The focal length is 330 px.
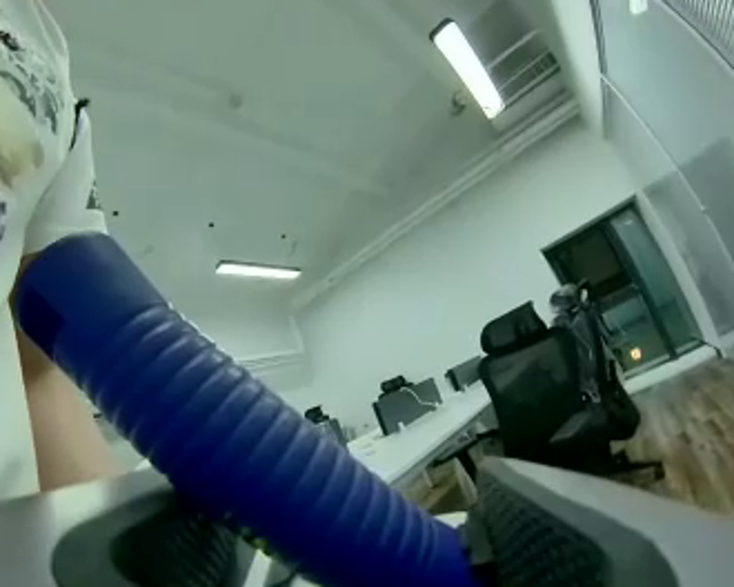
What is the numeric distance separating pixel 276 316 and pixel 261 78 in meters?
3.780

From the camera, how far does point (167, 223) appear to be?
3.405 metres

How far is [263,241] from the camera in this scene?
14.594ft

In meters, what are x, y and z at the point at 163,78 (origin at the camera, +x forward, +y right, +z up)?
(2.076, -1.556, 1.675)

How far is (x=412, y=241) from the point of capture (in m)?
4.462

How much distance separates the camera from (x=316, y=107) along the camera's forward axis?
2968 mm

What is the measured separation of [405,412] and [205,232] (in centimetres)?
314.6

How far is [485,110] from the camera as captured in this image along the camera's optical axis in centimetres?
267.1

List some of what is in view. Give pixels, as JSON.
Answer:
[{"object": "blue grip", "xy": [276, 461]}]

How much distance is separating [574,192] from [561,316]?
1758mm

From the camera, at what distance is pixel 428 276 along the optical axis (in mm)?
4362

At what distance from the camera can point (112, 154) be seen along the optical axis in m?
2.388

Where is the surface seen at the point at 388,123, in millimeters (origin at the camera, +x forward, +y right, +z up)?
(3470, 246, 1878)

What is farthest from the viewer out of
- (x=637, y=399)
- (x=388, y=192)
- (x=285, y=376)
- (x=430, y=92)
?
(x=285, y=376)

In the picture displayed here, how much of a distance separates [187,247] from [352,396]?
10.602ft

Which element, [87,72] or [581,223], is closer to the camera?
[87,72]

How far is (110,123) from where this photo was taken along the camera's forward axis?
2146mm
